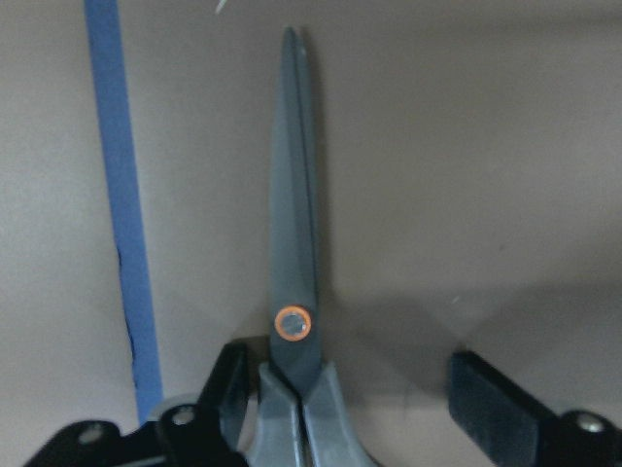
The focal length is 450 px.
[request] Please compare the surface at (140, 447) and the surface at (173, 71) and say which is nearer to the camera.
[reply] surface at (140, 447)
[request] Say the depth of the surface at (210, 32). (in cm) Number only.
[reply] 12.9
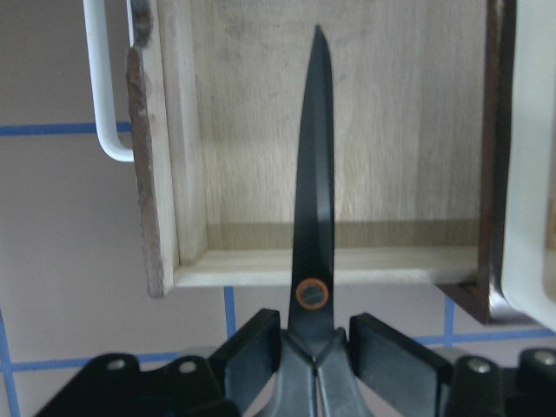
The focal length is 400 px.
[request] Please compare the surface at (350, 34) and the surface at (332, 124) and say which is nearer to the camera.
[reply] surface at (332, 124)
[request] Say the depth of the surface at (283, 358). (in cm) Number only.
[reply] 13.3
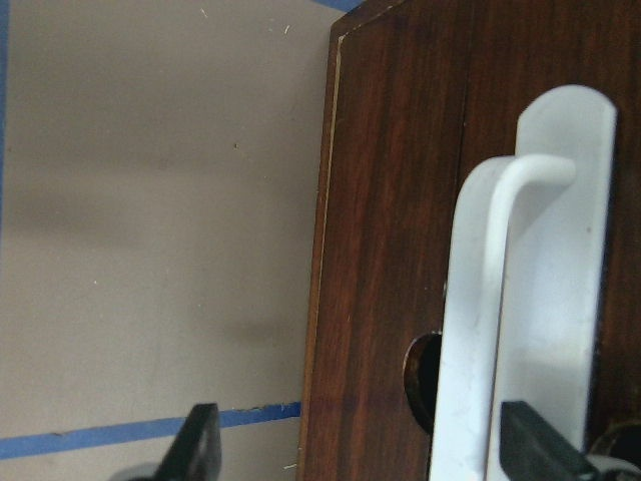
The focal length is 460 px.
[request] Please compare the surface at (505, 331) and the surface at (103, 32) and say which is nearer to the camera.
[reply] surface at (505, 331)
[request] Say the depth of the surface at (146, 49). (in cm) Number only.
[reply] 22.7
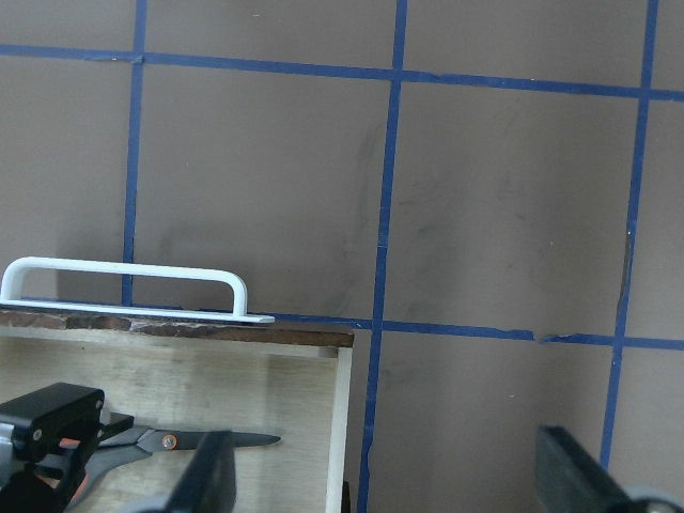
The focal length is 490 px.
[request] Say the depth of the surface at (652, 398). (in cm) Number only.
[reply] 49.5
